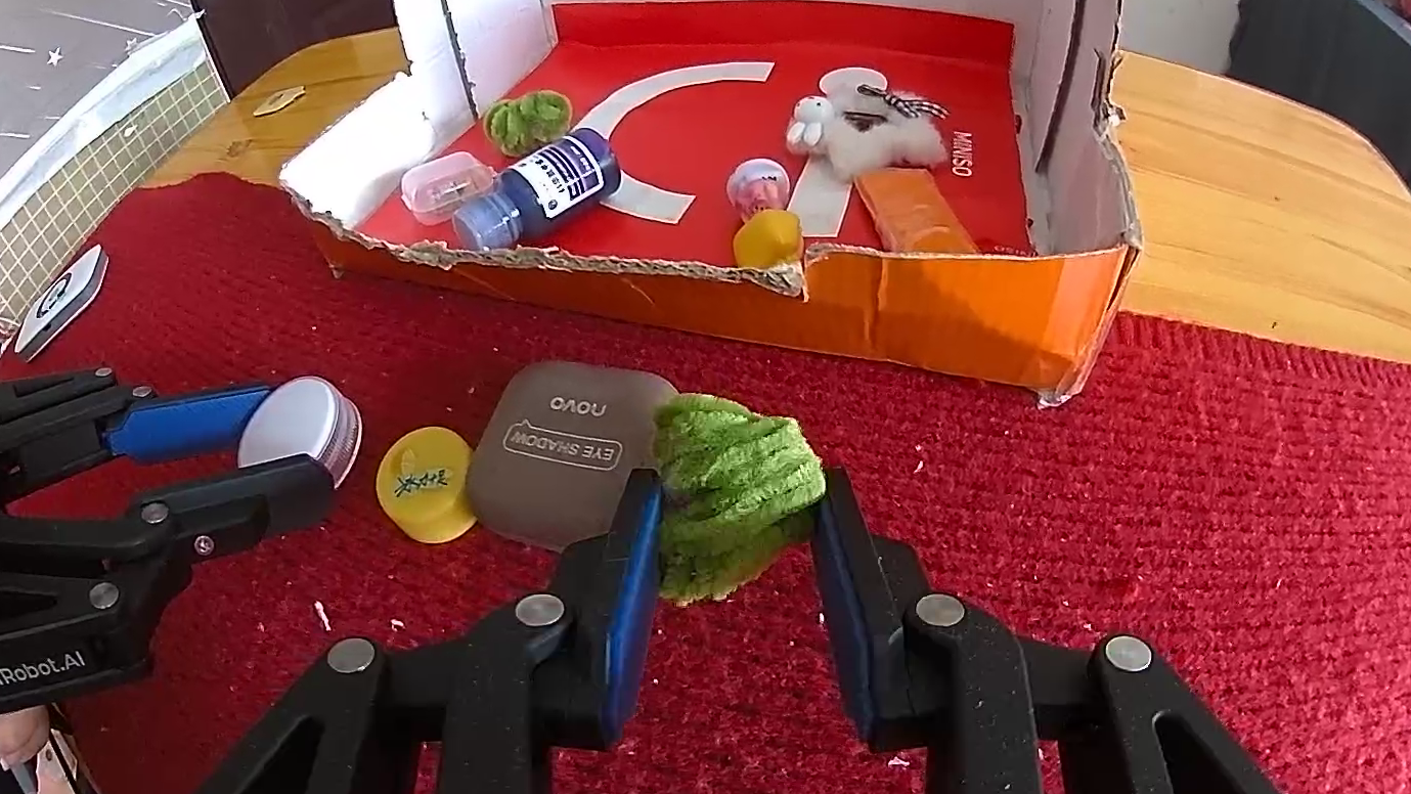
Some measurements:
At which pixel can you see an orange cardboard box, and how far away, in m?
(944, 316), 0.132 m

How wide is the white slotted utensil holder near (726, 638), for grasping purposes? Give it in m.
I don't see any white slotted utensil holder in this image.

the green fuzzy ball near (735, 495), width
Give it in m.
About 0.028 m

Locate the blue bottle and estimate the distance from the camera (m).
(545, 188), 0.194 m

